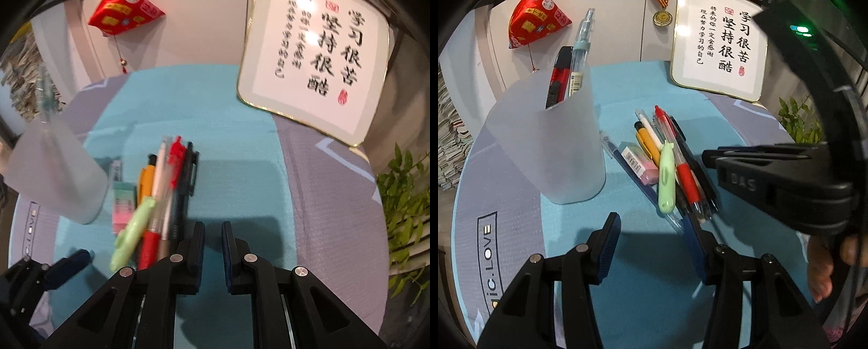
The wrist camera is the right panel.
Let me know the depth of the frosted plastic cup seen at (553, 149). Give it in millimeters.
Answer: 78
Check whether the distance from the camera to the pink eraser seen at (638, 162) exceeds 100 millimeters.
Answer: yes
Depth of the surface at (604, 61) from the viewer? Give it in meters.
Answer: 0.452
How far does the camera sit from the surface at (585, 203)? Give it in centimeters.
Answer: 13.5
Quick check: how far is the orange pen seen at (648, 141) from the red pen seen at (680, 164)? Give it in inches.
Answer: 1.8
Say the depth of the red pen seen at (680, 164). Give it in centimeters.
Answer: 14.8
